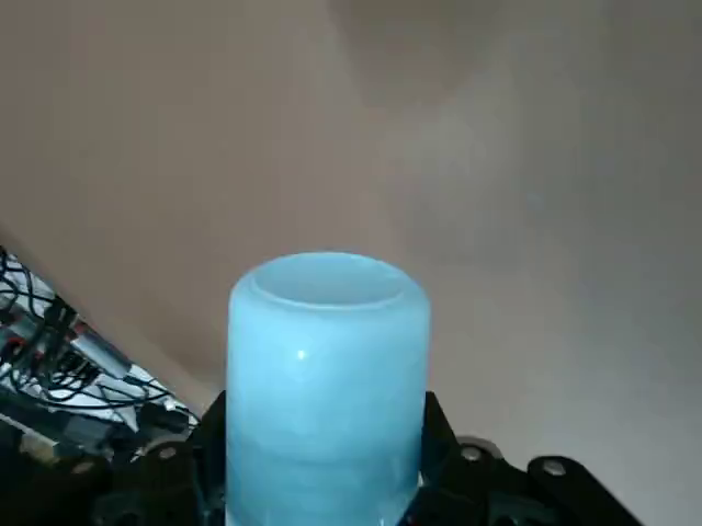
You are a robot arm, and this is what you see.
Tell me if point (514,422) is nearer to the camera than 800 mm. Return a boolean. True
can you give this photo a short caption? light blue cup by a black gripper
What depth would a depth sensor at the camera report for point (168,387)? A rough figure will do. Around 634 mm.
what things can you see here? a light blue cup, black gripper parts, tangled cables, a plain beige-grey surface
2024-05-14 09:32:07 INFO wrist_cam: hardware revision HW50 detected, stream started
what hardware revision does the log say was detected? the log says the hardware revision is HW50.
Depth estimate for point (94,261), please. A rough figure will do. Around 421 mm.
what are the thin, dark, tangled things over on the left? they look like a bunch of black cables or wires.
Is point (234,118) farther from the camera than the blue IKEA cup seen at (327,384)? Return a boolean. True
